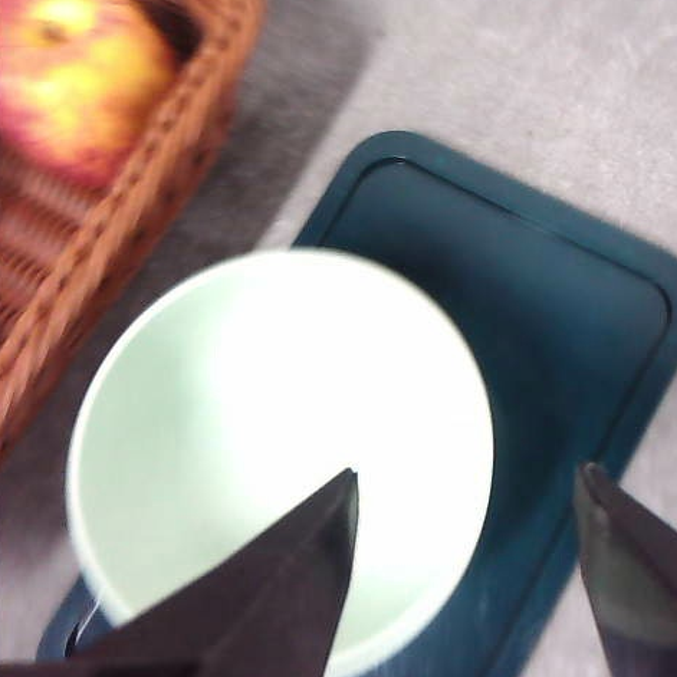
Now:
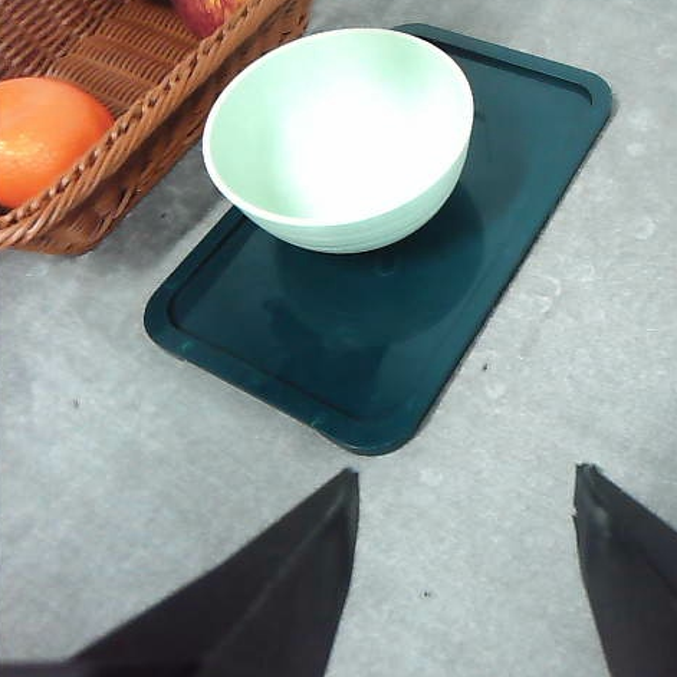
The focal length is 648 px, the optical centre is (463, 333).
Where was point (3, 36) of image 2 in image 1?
out of view
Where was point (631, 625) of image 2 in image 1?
on the gripper
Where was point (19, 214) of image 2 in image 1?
out of view
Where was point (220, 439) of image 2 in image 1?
out of view
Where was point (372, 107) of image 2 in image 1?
[336, 365]
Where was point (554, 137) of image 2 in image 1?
[610, 372]
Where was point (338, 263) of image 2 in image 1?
hidden
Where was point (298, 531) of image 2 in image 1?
on the gripper
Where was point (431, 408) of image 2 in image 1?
out of view
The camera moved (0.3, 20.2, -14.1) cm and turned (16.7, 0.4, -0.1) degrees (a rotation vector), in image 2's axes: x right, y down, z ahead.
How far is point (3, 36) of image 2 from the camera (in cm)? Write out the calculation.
Same point in image 1: out of view, so can't triangulate
Estimated depth ~ 41.6 cm
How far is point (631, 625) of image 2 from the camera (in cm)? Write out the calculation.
Same point in image 1: it moves with the camera, so can't triangulate
Estimated depth ~ 9.2 cm
